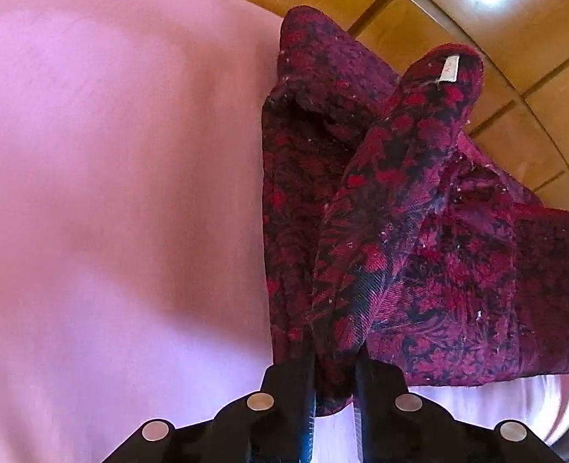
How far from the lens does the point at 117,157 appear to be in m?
0.15

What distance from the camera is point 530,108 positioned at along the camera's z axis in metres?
0.56

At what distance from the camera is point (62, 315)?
10.3 centimetres

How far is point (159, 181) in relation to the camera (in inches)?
6.33

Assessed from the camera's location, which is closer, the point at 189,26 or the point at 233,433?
the point at 233,433

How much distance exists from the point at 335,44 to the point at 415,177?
0.24 meters

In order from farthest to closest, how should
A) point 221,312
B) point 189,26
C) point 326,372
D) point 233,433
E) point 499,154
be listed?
point 499,154 > point 189,26 > point 221,312 > point 326,372 > point 233,433

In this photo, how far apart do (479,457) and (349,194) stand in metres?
0.09

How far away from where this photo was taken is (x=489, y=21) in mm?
421

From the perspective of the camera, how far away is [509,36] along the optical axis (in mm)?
436

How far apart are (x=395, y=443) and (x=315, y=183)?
155mm

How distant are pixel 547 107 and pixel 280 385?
2.645 feet

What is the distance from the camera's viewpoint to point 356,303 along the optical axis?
0.10m

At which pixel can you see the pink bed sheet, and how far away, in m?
(58,189), 0.124 m

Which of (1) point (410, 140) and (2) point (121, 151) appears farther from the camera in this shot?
(2) point (121, 151)

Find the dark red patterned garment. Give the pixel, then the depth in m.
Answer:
(406, 227), 0.104 m

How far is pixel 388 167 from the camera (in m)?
0.11

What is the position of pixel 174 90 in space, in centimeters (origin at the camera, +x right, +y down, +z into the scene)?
(-7.4, -9.2, 20.2)

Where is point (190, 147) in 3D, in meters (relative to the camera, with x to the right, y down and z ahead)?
(-0.055, -0.048, 0.186)
